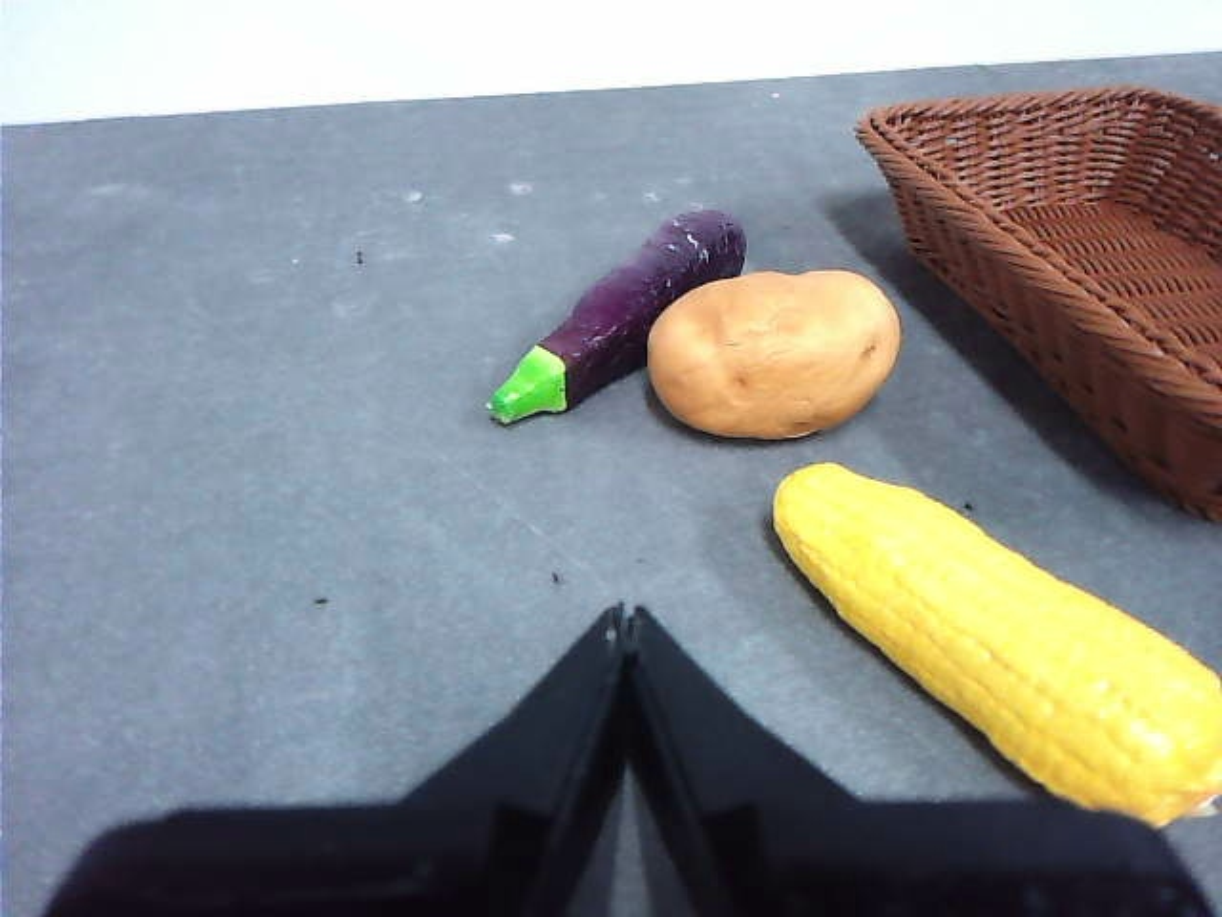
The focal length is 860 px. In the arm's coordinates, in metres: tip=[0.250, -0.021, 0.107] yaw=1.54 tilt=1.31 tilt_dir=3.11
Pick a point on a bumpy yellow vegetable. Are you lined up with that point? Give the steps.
Bumpy yellow vegetable: at (1079, 692)
Spot straight below the gripper: below the image
Offset right in the image ≈ 0.104 m
Offset up in the image ≈ 0.039 m
Image right, in the arm's axes = (cos(yaw), sin(yaw)) = (cos(1.54), sin(1.54)) = (0.031, 1.000)
Image up, in the arm's axes = (-sin(yaw), cos(yaw)) = (-1.000, 0.031)
Move = offset right * image right + offset up * image up = 0.104 * (0.031, 1.000) + 0.039 * (-1.000, 0.031) = (-0.036, 0.105) m
New position = tip + move = (0.250, -0.021) + (-0.036, 0.105) = (0.214, 0.084) m
Distance to move = sqrt((-0.036)^2 + 0.105^2) = 0.111 m
Lined up (within 0.02 m)? 0.111 >= 0.02, so no
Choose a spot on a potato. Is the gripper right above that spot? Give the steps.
Potato: at (766, 354)
Spot straight below the gripper: below the image
Offset right in the image ≈ 0.049 m
Offset up in the image ≈ 0.174 m
Image right, in the arm's axes = (cos(yaw), sin(yaw)) = (cos(1.54), sin(1.54)) = (0.031, 1.000)
Image up, in the arm's axes = (-sin(yaw), cos(yaw)) = (-1.000, 0.031)
Move = offset right * image right + offset up * image up = 0.049 * (0.031, 1.000) + 0.174 * (-1.000, 0.031) = (-0.172, 0.054) m
New position = tip + move = (0.250, -0.021) + (-0.172, 0.054) = (0.078, 0.033) m
Distance to move = sqrt((-0.172)^2 + 0.054^2) = 0.180 m
Lined up (within 0.02 m)? 0.180 >= 0.02, so no
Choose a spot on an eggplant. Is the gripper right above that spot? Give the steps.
Eggplant: at (596, 348)
Spot straight below the gripper: below the image
Offset right in the image ≈ -0.012 m
Offset up in the image ≈ 0.216 m
Image right, in the arm's axes = (cos(yaw), sin(yaw)) = (cos(1.54), sin(1.54)) = (0.031, 1.000)
Image up, in the arm's axes = (-sin(yaw), cos(yaw)) = (-1.000, 0.031)
Move = offset right * image right + offset up * image up = -0.012 * (0.031, 1.000) + 0.216 * (-1.000, 0.031) = (-0.216, -0.005) m
New position = tip + move = (0.250, -0.021) + (-0.216, -0.005) = (0.034, -0.026) m
Distance to move = sqrt((-0.216)^2 + (-0.005)^2) = 0.216 m
Lined up (within 0.02 m)? 0.216 >= 0.02, so no
